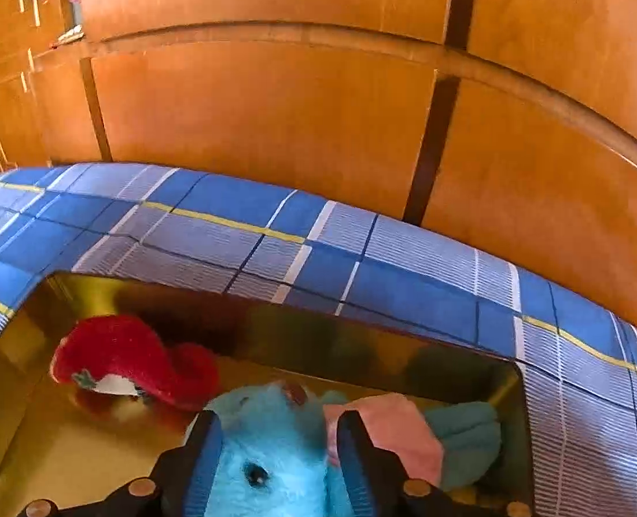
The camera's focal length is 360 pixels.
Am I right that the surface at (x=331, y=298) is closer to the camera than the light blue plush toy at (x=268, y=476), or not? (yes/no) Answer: No
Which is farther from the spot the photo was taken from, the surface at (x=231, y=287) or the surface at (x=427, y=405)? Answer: The surface at (x=231, y=287)
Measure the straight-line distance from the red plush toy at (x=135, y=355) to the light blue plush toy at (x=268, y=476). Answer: 3.8in
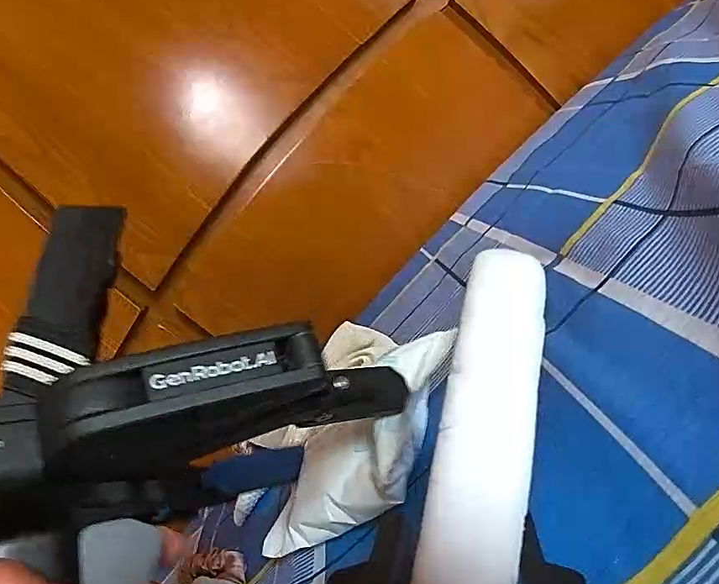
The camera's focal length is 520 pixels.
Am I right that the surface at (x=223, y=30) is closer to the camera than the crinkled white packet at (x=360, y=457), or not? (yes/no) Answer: No
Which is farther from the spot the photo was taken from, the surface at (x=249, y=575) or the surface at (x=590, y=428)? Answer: The surface at (x=249, y=575)
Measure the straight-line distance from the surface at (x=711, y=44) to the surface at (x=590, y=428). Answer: 11.4in
